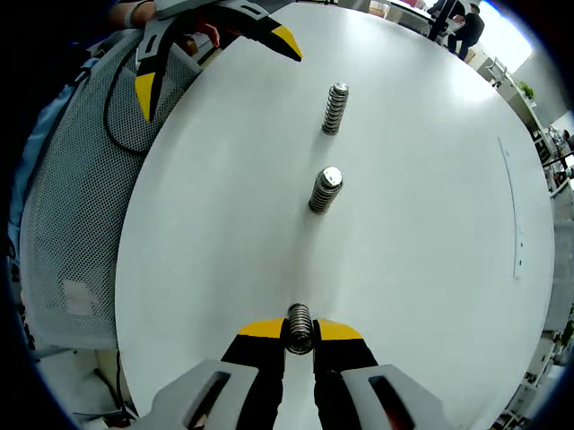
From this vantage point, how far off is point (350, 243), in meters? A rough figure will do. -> roughly 0.16 meters
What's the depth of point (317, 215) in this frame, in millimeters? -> roughly 158 millimeters
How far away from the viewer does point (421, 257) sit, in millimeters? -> roughly 154 millimeters
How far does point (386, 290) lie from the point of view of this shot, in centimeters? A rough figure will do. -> roughly 15 centimeters
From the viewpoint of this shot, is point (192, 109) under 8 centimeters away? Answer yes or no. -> no
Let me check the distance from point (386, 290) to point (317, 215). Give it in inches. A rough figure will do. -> roughly 4 inches
